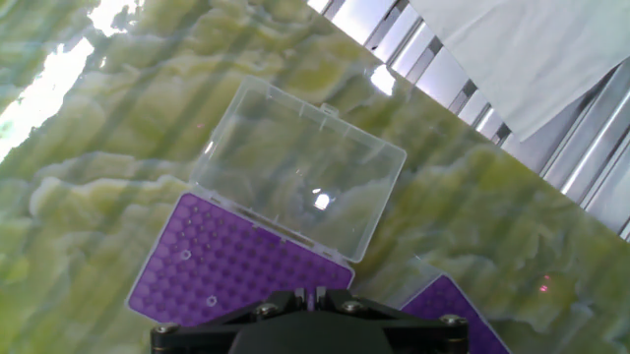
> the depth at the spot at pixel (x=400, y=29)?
Roughly 13.2 in.
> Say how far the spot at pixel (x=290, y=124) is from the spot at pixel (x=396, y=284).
roughly 5.6 in
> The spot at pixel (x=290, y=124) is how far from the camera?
The spot at pixel (x=290, y=124) sits about 12.9 in away.
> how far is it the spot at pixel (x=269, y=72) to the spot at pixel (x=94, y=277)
About 7.6 in apart.
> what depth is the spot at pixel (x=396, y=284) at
12.9 in.
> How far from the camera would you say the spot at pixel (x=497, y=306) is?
I'd say 13.0 in.
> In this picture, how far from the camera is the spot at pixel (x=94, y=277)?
12.5 in or so.
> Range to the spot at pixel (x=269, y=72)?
About 12.9 in from the camera.
